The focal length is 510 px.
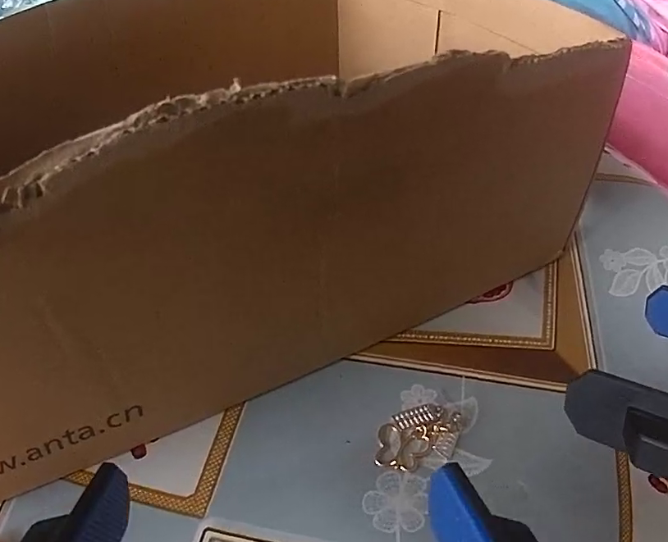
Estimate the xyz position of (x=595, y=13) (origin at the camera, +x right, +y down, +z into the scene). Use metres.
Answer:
(0.304, -0.305, 0.471)

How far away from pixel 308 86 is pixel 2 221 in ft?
0.223

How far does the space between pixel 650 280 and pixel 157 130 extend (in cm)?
22.7

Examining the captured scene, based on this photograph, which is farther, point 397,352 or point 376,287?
point 397,352

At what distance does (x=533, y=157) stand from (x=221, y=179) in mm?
112

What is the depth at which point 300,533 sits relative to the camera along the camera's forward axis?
136 millimetres

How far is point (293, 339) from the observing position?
159mm

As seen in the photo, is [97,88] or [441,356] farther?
[97,88]

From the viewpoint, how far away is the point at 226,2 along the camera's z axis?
0.914 feet

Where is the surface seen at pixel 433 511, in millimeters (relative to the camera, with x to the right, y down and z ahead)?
(25, 56, 108)

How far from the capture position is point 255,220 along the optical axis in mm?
119

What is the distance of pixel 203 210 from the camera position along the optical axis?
4.30 inches

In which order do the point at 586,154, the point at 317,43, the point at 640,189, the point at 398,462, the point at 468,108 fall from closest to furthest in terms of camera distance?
the point at 468,108 → the point at 398,462 → the point at 586,154 → the point at 640,189 → the point at 317,43

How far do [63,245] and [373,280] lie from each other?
9.6cm

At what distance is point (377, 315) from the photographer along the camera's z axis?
0.176m

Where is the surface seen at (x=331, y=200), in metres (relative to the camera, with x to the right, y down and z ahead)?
(-0.001, -0.018, 0.129)

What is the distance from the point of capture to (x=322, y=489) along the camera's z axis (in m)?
0.147

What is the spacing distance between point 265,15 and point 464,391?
0.258 metres

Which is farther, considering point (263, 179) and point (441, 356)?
point (441, 356)

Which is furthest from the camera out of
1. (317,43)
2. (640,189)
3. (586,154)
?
(317,43)

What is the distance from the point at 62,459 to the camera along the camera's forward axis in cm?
13.6

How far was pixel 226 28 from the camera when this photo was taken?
0.289 metres

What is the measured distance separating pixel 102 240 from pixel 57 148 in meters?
0.023
